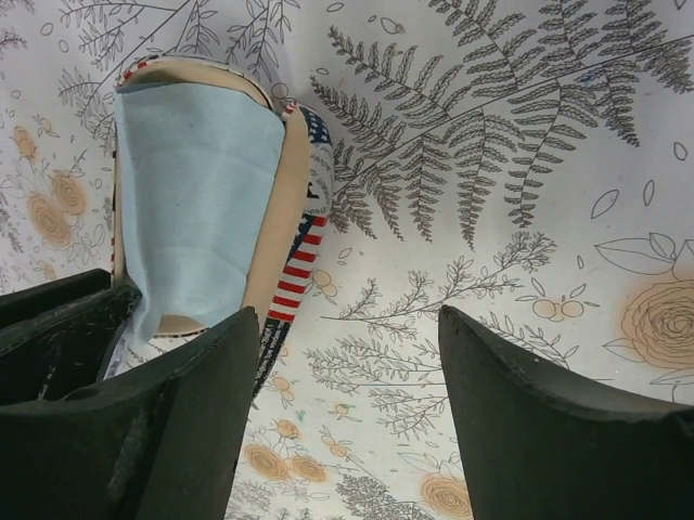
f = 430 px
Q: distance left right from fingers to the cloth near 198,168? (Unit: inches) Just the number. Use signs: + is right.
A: -2.4
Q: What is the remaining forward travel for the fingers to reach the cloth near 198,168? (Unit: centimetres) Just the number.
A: 6.5
